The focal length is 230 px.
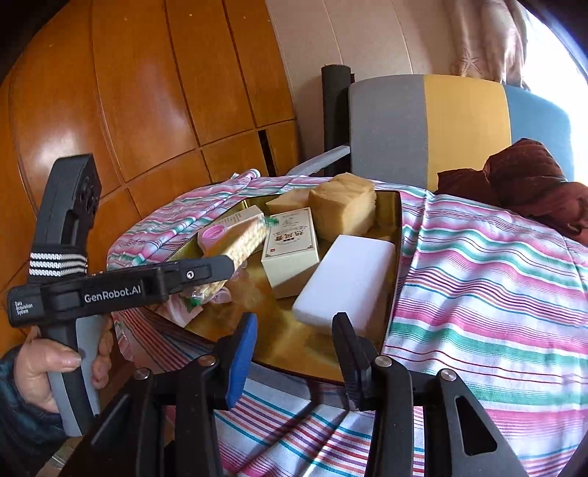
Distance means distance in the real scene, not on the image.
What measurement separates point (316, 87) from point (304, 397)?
151.3 centimetres

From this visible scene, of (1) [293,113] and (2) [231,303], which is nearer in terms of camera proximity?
(2) [231,303]

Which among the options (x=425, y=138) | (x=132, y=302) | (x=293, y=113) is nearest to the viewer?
(x=132, y=302)

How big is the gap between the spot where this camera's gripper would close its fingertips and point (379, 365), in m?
0.064

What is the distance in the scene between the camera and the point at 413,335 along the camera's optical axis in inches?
6.41

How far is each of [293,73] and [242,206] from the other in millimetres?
1321

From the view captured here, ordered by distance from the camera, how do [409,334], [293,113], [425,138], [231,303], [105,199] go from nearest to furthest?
[409,334], [231,303], [105,199], [425,138], [293,113]

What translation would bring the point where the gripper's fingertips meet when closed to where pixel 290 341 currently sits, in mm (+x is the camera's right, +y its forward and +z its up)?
(-3, 67, -40)

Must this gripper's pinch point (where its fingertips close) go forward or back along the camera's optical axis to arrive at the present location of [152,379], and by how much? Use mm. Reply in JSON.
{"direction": "back", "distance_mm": 69}

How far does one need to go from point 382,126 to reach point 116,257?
3.560ft

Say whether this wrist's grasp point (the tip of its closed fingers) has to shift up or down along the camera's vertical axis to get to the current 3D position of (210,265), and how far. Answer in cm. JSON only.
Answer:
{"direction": "up", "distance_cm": 3.1}

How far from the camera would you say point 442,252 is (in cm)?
22.8

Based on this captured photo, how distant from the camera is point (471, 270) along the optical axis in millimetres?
205

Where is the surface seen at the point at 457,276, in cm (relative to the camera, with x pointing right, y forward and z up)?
(18.2, 20.2, -2.0)

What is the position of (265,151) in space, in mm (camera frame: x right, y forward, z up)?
(-164, 1202, 617)

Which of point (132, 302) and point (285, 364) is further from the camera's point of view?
point (285, 364)

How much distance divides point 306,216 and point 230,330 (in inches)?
5.84

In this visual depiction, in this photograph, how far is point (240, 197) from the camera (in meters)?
0.564

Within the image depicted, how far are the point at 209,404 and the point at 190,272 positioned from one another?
0.096 m

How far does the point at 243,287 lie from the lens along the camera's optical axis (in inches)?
10.70

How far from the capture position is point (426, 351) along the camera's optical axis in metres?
0.148

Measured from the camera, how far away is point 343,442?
109 mm

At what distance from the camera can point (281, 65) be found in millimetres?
1079

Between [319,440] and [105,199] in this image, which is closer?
[319,440]

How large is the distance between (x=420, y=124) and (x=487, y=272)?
818 mm

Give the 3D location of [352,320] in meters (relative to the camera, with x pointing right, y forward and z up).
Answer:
(0.039, 0.145, -0.042)

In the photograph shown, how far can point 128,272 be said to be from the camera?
3.57 inches
